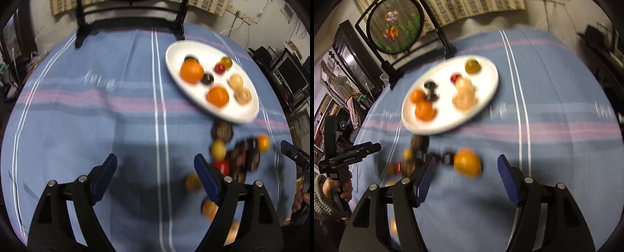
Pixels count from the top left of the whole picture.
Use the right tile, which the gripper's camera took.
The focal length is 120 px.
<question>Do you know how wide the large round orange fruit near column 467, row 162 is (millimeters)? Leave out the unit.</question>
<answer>38</answer>
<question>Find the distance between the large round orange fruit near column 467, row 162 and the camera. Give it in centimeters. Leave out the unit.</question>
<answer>15.4</answer>
